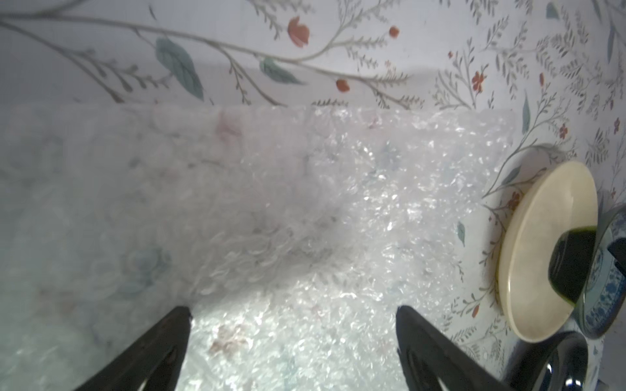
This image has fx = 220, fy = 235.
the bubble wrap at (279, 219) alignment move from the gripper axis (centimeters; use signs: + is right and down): [-1.1, -3.1]
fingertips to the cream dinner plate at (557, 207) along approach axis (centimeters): 10.7
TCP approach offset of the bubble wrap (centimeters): 2.5
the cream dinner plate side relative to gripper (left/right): right
